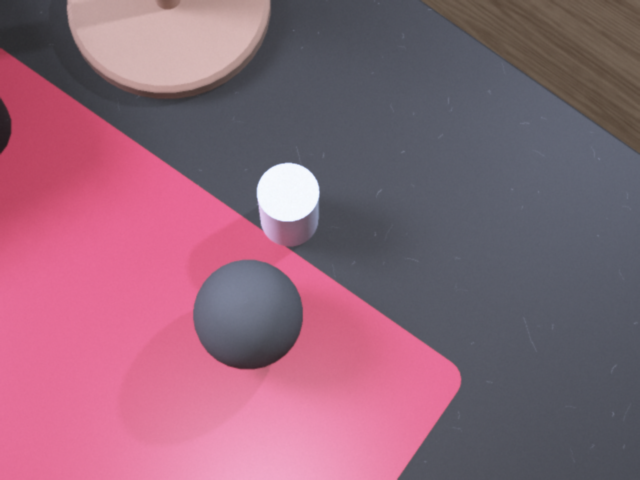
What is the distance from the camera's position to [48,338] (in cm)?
57.9

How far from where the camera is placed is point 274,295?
1.748ft

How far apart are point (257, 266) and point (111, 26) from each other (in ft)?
0.596

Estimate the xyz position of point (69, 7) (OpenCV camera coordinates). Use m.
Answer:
(-0.146, -0.136, 0.627)

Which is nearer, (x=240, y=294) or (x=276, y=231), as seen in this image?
(x=240, y=294)

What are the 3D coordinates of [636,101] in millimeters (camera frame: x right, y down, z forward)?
(472, -207, 1606)

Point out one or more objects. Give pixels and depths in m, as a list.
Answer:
- cylinder [288, 204]: 0.558 m

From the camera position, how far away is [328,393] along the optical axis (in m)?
0.571

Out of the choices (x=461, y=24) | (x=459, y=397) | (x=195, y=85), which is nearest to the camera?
(x=459, y=397)

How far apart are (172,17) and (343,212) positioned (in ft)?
0.499

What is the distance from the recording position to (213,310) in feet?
1.743

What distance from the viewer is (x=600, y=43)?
1635mm

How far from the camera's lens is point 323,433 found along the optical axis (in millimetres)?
564

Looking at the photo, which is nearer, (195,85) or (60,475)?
(60,475)

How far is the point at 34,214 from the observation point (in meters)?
0.601

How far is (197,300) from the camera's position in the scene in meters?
0.544

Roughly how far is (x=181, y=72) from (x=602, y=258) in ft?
0.849

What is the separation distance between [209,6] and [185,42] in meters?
0.027
